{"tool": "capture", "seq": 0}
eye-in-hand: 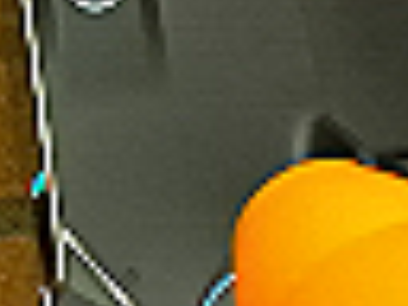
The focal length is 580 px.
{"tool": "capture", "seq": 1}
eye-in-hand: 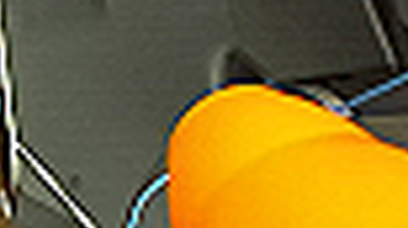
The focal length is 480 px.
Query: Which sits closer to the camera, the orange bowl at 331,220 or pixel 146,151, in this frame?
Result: The orange bowl at 331,220
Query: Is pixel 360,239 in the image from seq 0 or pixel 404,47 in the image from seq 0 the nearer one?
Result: Pixel 360,239 in the image from seq 0
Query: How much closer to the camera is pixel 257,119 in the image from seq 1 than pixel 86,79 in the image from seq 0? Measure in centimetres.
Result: 27.4 cm
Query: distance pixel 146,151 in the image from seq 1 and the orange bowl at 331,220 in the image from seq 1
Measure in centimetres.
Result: Approx. 32.0 cm
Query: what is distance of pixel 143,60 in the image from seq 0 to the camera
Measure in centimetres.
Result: Approx. 44.9 cm
